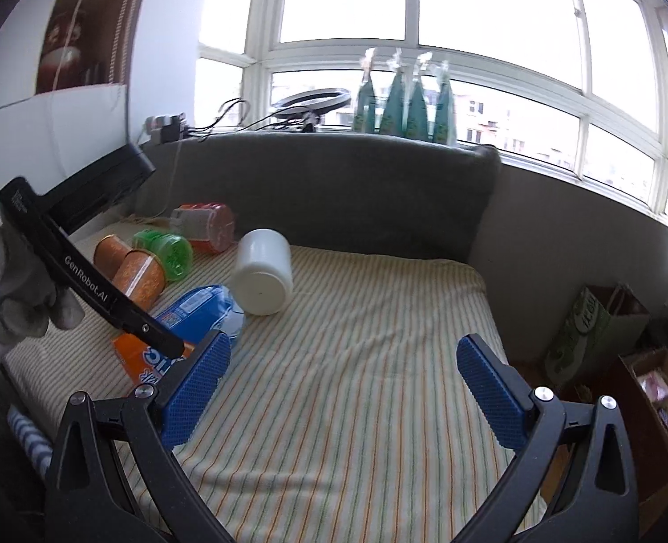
> Compare the surface at (254, 244) with the surface at (285, 91): which one is closer to the camera?
(a) the surface at (285, 91)
(b) the surface at (254, 244)
(b)
> Which one is deeper in the image, the surface at (224, 410) or the surface at (399, 81)?
(a) the surface at (224, 410)
(b) the surface at (399, 81)
(b)
> If I'm looking through this camera, how far away is the surface at (400, 267)?
(a) 10.9 inches
(b) 15.2 inches
(c) 7.8 inches
(d) 5.5 inches
(b)
> Measure how far the surface at (399, 81) and the surface at (224, 410) are from each other.
(a) 25.1 inches
(b) 5.5 inches
(c) 9.1 inches
(d) 15.1 inches
(a)
